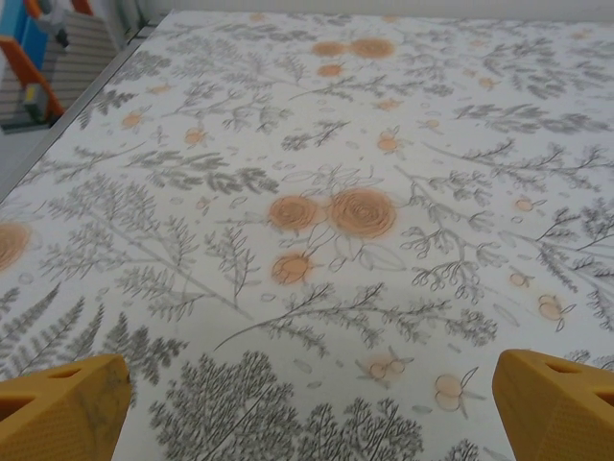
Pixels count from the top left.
camera-to-spot at pixel (317, 197) distance: 235mm
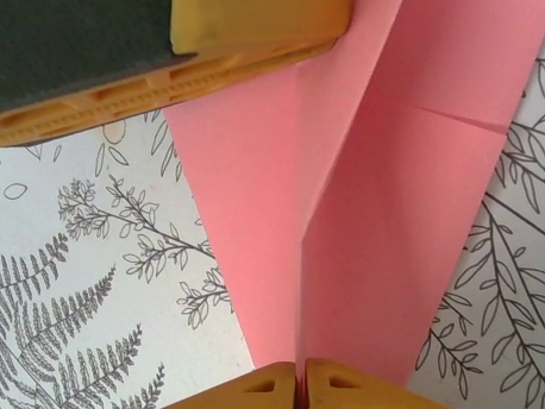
camera-to-spot at pixel (512, 195) distance: 81mm
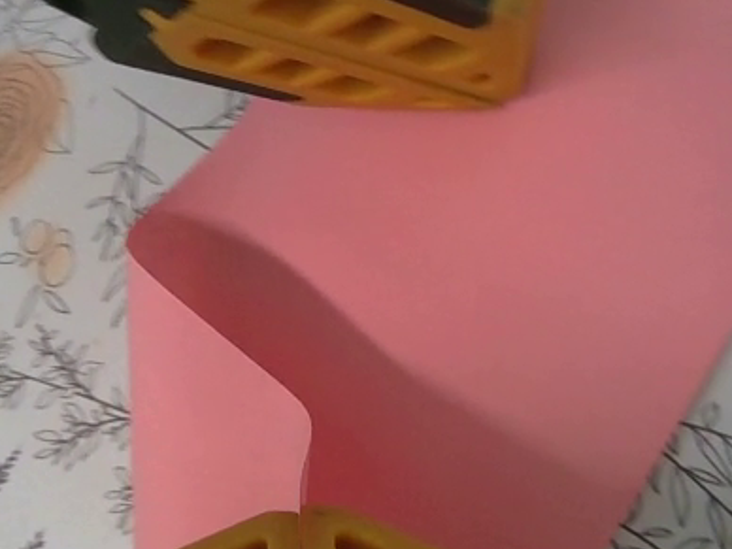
camera-to-spot at pixel (415, 217) distance: 131mm
